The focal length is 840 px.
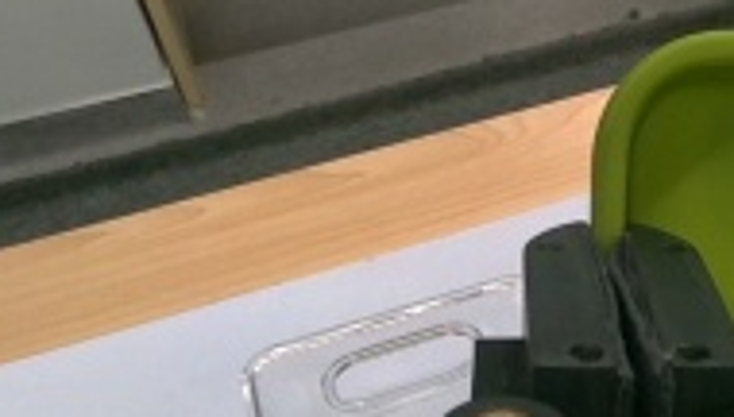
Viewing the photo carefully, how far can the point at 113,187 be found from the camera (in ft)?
4.784

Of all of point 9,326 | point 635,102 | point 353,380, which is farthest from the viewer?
point 9,326

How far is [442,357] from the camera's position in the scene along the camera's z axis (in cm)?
33.5

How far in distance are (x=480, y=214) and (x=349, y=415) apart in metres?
0.150

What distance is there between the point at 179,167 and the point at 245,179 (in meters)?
0.123

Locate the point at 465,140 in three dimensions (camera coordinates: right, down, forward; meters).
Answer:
(0.057, -0.038, 0.475)

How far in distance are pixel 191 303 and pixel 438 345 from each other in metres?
0.140

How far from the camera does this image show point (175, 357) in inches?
14.66

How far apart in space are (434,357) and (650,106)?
25.8 centimetres

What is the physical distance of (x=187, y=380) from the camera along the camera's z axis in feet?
1.190

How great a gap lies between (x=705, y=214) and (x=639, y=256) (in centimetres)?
1.3

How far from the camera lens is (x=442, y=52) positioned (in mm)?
1586

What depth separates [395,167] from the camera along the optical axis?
0.468 metres

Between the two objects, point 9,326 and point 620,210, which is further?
point 9,326

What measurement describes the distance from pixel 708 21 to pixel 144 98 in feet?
3.406

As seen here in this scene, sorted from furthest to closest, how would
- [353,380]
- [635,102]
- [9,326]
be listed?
[9,326]
[353,380]
[635,102]

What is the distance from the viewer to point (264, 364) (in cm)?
27.2

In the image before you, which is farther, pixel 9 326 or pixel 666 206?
pixel 9 326

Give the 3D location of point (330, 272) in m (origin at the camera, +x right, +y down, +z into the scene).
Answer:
(-0.015, 0.030, 0.392)

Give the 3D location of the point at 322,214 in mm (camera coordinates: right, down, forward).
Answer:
(-21, 3, 451)

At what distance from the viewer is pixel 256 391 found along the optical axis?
27.0 cm

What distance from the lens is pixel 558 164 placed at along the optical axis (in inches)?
17.73
